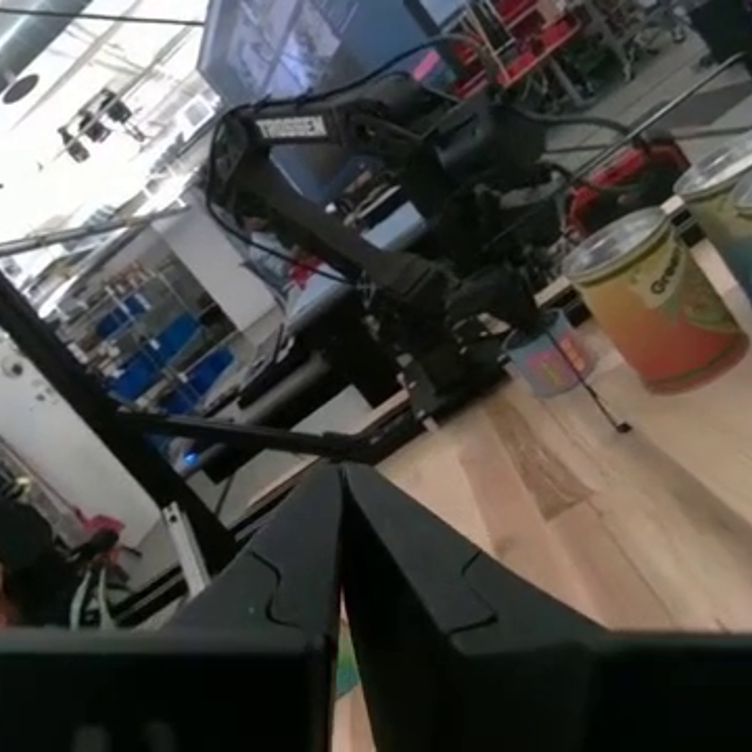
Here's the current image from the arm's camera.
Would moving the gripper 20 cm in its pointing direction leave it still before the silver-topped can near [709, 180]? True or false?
True
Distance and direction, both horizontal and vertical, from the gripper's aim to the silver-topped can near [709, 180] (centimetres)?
right 25.5, up 2.6
